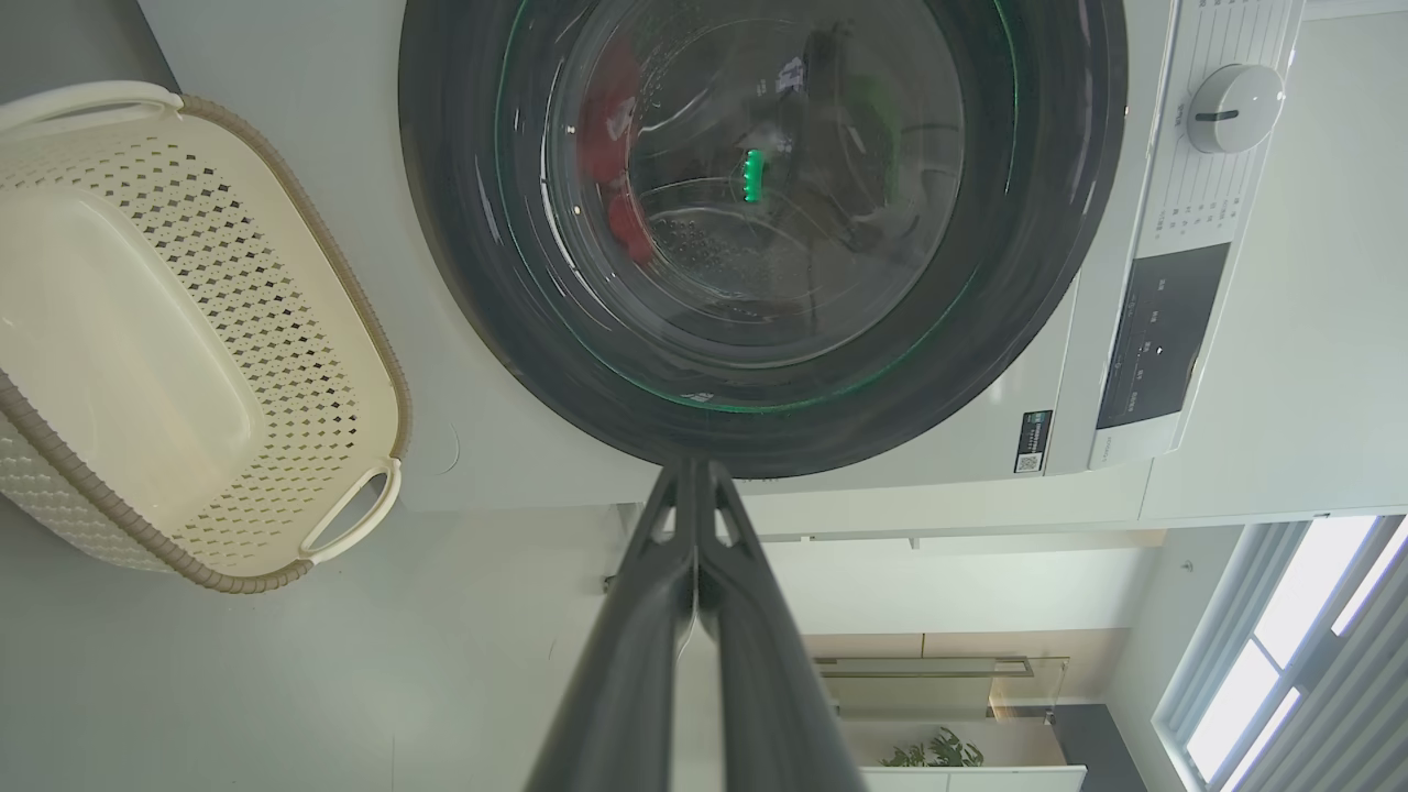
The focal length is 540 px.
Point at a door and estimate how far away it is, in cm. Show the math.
Position in the image: (462, 220)
Edges: (428, 239), (1092, 239)
Span in the image = 1092 − 428 = 664 px
True span ≈ 45.9 cm
Depth = focal length × true span / span in the image = 540 × 45.9 / 664 = 37.3 cm
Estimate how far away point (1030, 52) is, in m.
0.300
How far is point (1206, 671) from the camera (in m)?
3.182
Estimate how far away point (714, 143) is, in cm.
42.9
